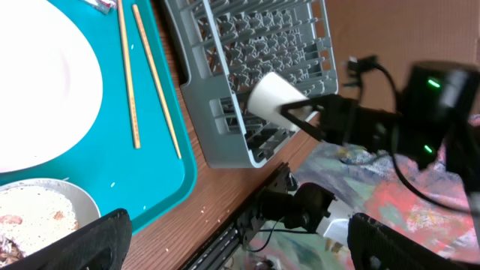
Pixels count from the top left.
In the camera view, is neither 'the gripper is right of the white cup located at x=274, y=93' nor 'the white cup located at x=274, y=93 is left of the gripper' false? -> no
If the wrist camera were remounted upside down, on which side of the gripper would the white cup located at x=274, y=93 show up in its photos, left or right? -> left
